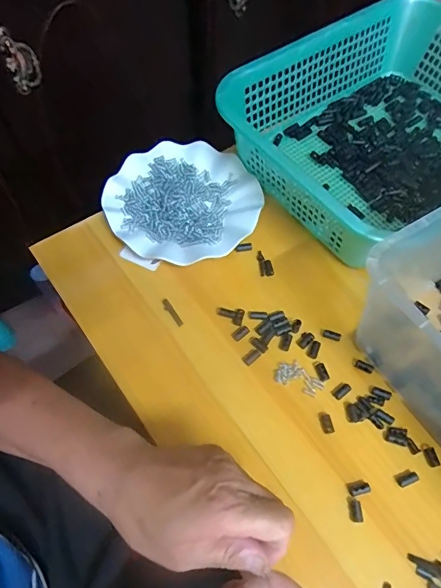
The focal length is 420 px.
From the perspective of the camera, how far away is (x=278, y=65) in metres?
0.53

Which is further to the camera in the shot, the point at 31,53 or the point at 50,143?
the point at 50,143

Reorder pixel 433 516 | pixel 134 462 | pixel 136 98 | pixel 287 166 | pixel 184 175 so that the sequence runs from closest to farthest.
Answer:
pixel 134 462 → pixel 433 516 → pixel 287 166 → pixel 184 175 → pixel 136 98

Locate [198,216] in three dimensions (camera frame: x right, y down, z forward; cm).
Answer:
(-2.6, -9.3, 51.7)

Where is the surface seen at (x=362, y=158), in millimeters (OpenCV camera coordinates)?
(189, -177, 568)

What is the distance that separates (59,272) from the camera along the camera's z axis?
49.6cm

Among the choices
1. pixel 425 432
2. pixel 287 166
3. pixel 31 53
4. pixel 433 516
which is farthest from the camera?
pixel 31 53

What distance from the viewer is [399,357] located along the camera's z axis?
1.404 feet

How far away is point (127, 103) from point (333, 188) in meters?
0.44

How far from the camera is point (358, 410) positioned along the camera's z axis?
0.41 meters

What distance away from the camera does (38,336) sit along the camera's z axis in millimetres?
965

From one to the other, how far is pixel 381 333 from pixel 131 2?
57.2 centimetres

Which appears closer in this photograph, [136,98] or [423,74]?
[423,74]

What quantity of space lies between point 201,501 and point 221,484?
0.056 feet

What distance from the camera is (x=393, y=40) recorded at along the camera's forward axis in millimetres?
631

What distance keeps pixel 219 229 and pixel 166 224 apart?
6.2 centimetres

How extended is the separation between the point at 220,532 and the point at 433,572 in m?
0.22

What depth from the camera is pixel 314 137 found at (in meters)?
0.60

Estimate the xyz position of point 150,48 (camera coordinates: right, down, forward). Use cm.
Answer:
(-11.3, -39.4, 71.3)

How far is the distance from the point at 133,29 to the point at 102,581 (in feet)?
2.41

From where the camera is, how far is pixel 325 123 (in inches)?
23.94

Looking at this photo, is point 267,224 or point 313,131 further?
point 313,131

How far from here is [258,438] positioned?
0.41 metres
